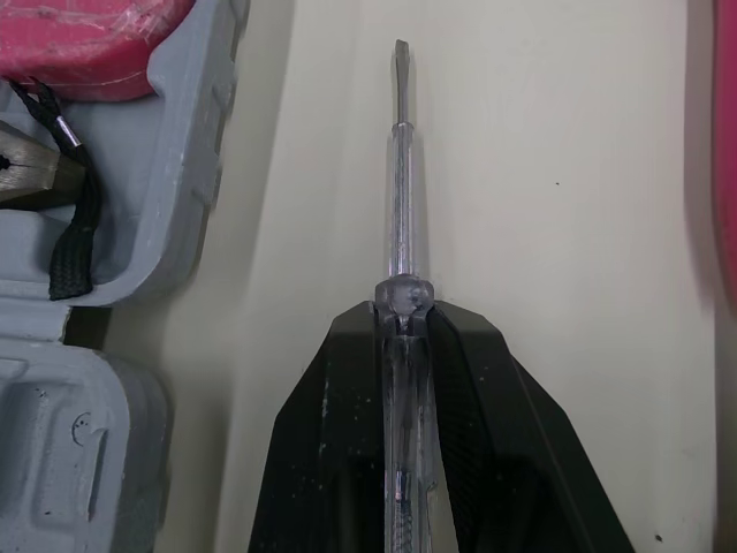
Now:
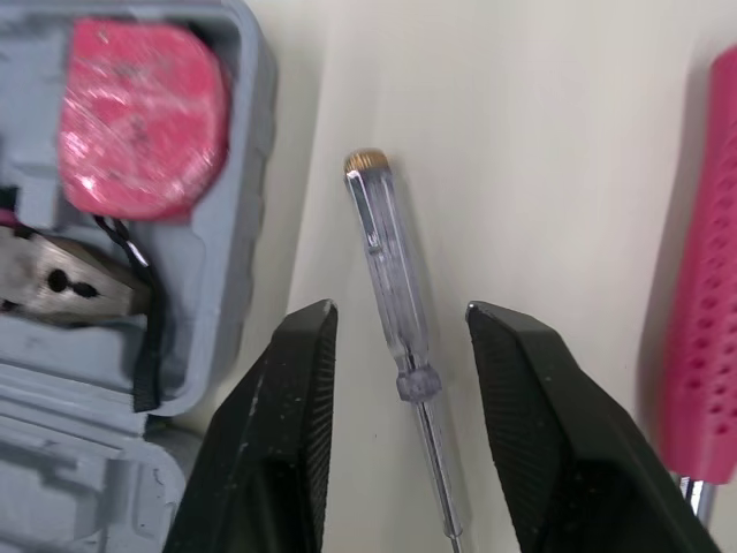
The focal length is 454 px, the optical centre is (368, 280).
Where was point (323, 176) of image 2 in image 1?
[312, 32]
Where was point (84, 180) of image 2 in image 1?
[3, 24]
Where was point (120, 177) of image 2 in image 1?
[52, 14]
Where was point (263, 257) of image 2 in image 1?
[237, 124]
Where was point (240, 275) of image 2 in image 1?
[209, 135]
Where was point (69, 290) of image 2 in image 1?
out of view
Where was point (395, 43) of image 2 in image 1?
out of view
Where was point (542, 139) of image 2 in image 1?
out of view
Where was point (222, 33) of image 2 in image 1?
out of view
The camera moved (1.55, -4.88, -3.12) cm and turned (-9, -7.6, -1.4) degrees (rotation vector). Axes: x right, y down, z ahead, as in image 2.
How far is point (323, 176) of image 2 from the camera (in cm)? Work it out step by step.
In image 1: (312, 32)
Lens distortion: small
With the camera's turn undone = (312, 32) rotated by (9, 7.6, 1.4) degrees = (377, -69)
Shift in y = -69 - 176 = -245 px
Pixels from centre = -69 - 280 = -349 px
Depth = (focal length * move down - pixels from centre * move ahead) / shift = (454 * (-4.88) - (-349) * (-3.12)) / (-245) = (-2215.52 - 1088.88) / (-245) = -3304.4 / (-245) = 13.5 cm
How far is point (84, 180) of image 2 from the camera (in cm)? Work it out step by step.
In image 1: (3, 24)
Lens distortion: small
With the camera's turn undone = (3, 24) rotated by (9, 7.6, 1.4) degrees = (69, -57)
Shift in y = -57 - 180 = -237 px
Pixels from centre = -57 - 280 = -337 px
Depth = (focal length * move down - pixels from centre * move ahead) / shift = (454 * (-4.88) - (-337) * (-3.12)) / (-237) = (-2215.52 - 1051.44) / (-237) = -3266.96 / (-237) = 13.8 cm
